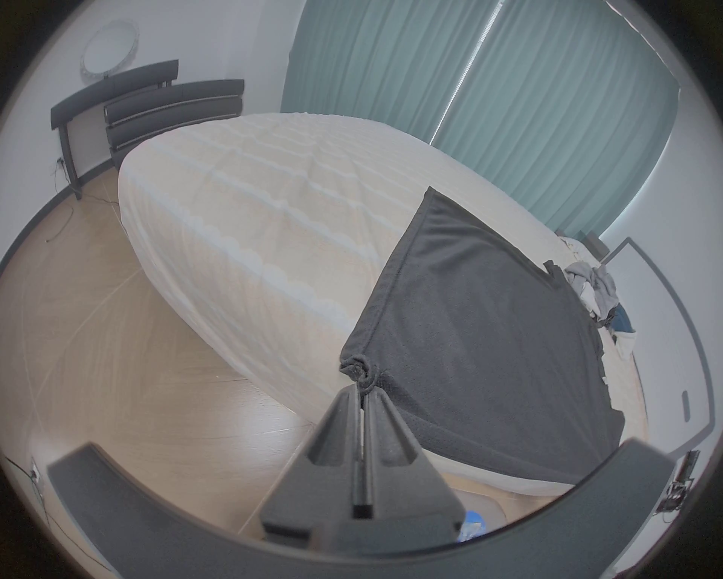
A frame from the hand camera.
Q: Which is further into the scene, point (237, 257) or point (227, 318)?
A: point (227, 318)
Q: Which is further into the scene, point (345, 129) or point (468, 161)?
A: point (468, 161)
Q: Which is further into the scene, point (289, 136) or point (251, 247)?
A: point (289, 136)
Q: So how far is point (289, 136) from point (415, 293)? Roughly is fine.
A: 46 centimeters
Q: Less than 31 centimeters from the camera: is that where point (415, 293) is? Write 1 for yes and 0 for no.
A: 1
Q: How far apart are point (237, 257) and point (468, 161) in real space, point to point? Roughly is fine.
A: 177 centimeters
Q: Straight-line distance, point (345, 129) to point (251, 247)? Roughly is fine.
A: 65 centimeters
